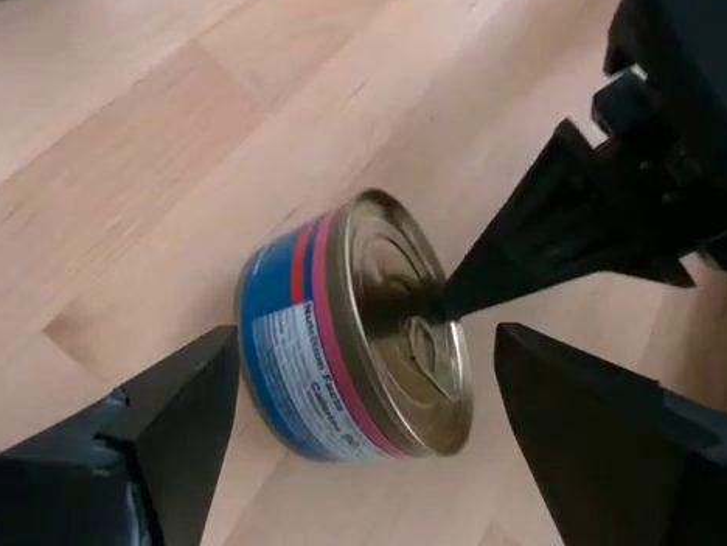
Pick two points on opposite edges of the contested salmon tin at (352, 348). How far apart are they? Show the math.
True size ≈ 8.4 cm
Opposite edges: (339, 208), (364, 460)
Apparent size = √((364 − 339)² + (460 − 208)²) = 253 px
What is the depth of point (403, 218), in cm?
18.9
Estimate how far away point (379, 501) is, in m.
0.201
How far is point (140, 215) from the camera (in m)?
0.194
